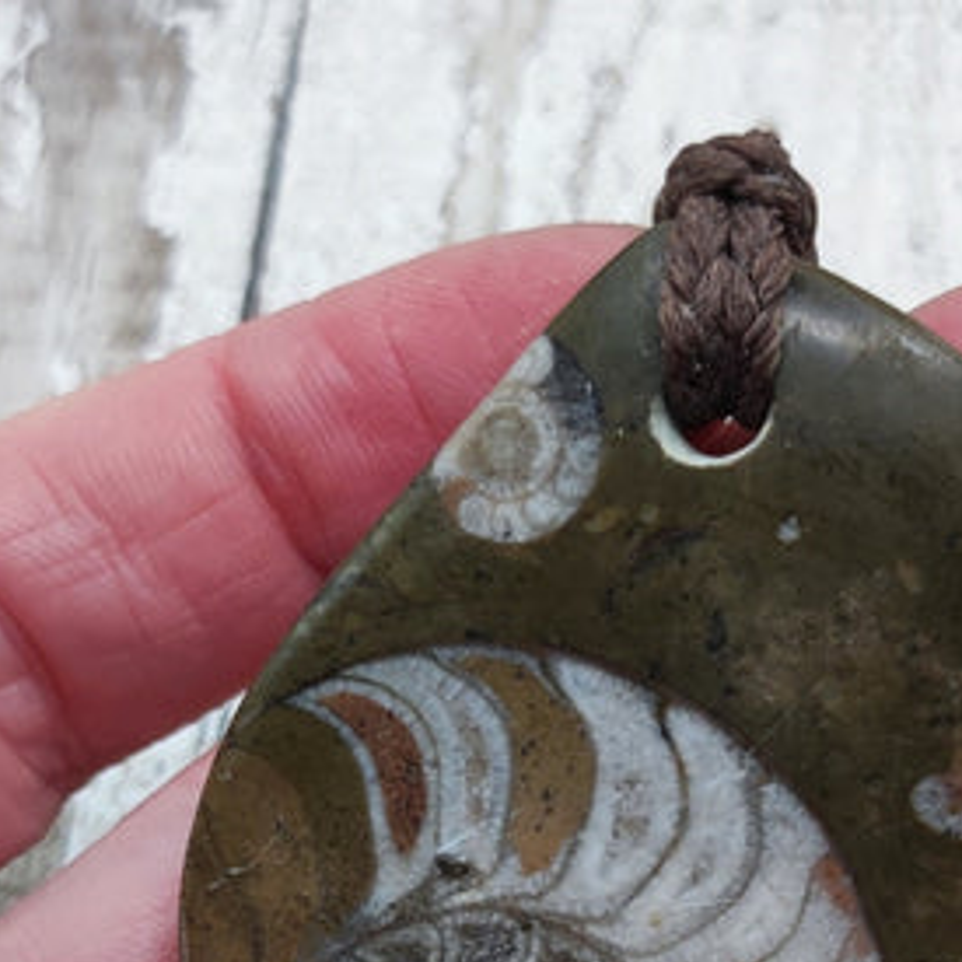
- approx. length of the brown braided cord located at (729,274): 15 millimetres
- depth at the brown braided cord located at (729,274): 153 millimetres
